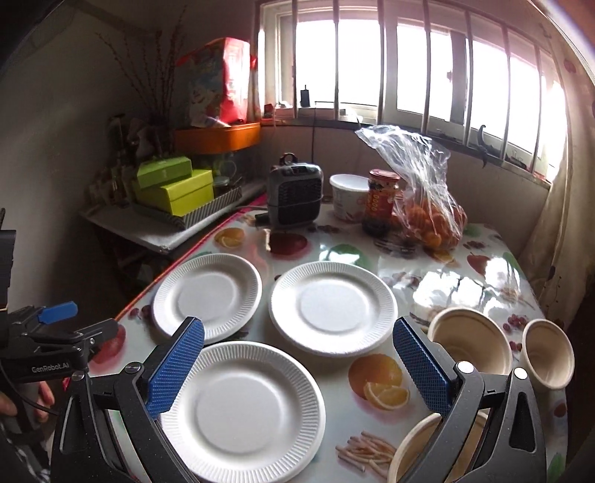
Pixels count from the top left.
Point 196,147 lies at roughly 616 millimetres from the camera.
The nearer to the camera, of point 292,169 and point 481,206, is point 292,169.
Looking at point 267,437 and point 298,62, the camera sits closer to point 267,437.
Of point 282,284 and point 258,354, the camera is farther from point 282,284.
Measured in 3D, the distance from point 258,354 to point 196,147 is 643 millimetres.
